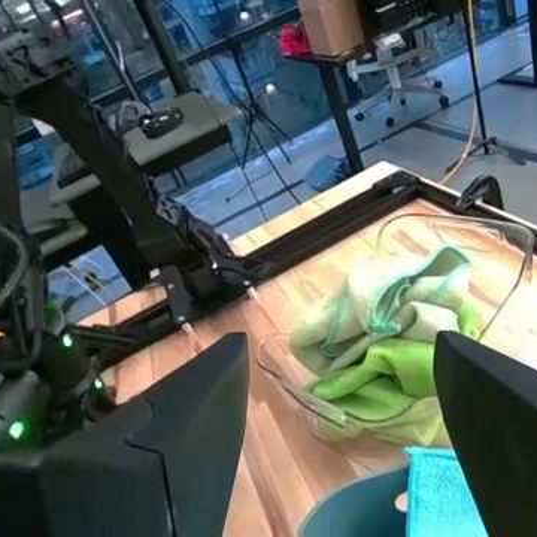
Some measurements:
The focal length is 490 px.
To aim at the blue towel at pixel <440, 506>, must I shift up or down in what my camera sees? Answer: down
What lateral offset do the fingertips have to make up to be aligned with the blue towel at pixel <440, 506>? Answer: 3 inches right
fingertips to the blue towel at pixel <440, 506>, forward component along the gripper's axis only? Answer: approximately 4 inches
